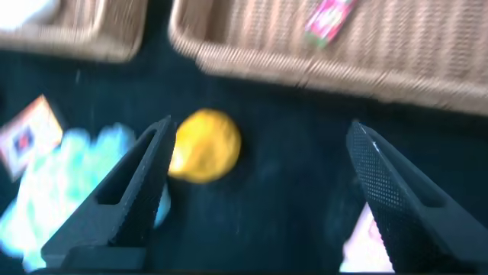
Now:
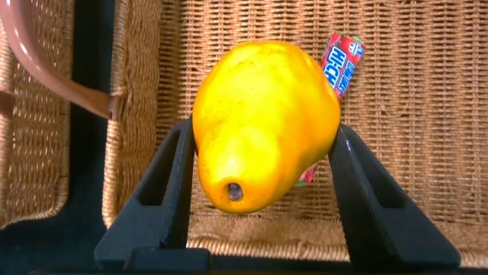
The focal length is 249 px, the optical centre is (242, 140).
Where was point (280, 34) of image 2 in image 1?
out of view
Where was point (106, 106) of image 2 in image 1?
out of view
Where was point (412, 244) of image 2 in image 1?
on the gripper
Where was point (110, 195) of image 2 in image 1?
[176, 14]
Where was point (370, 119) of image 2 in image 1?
out of view
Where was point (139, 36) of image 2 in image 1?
out of view
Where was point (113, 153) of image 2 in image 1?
out of view
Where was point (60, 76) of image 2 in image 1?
out of view
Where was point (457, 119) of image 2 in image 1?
out of view
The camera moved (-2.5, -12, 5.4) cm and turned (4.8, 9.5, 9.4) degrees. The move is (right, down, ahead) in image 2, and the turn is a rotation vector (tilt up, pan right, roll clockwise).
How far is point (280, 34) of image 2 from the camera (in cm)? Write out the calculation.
Match in image 1: out of view, so can't triangulate
Depth ≈ 23.0 cm
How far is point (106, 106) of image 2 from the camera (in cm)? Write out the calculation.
Match in image 1: out of view, so can't triangulate
Depth ≈ 16.4 cm
